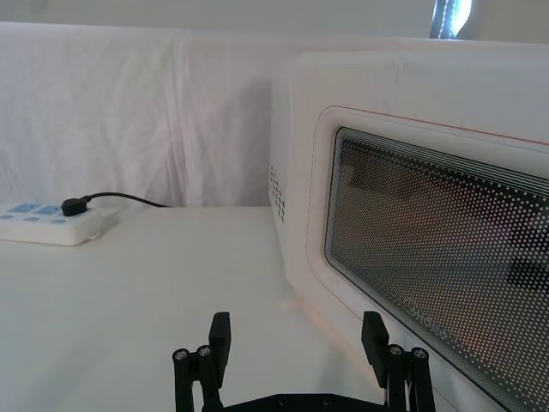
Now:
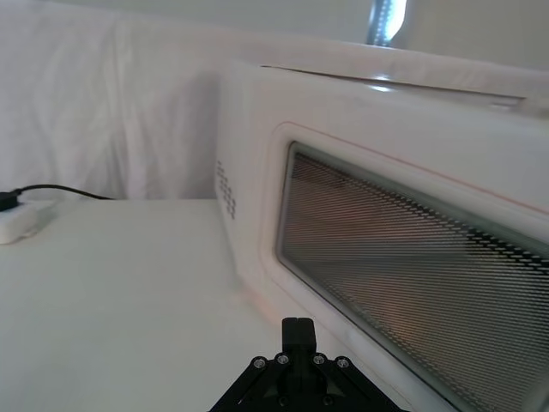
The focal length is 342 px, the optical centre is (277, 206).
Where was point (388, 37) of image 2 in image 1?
[453, 31]
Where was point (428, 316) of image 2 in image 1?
[509, 325]
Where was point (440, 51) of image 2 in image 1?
[518, 40]
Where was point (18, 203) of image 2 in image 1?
[86, 209]
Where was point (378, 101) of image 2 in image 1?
[433, 64]
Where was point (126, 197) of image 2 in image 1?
[184, 205]
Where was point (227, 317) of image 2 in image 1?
[274, 323]
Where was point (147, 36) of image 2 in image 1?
[202, 49]
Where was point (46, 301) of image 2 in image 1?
[100, 299]
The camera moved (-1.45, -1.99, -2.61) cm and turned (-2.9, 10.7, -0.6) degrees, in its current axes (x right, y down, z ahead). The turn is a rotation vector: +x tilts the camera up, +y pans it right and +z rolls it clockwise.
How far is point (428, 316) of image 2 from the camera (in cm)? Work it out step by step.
Match in image 1: (509, 325)
Lens distortion: small
With the camera's turn undone = (509, 325) rotated by (2.9, -10.7, 0.6) degrees = (422, 297)
Parallax in y = 297 - 316 = -19 px
Pixels from centre = 297 - 206 = 91 px
Depth = (focal length * move down - pixels from centre * move ahead) / parallax = (342 * (-1.99) - 91 * (-2.61)) / (-19) = (-680.58 - (-237.51)) / (-19) = -443.07 / (-19) = 23.3 cm
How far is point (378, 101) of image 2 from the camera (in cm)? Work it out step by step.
Match in image 1: (433, 64)
Lens distortion: small
With the camera's turn undone = (433, 64) rotated by (2.9, -10.7, 0.6) degrees = (365, 54)
Parallax in y = 54 - 101 = -47 px
Pixels from centre = 54 - 206 = -152 px
Depth = (focal length * move down - pixels from centre * move ahead) / parallax = (342 * (-1.99) - (-152) * (-2.61)) / (-47) = (-680.58 - 396.72) / (-47) = -1077.3 / (-47) = 22.9 cm
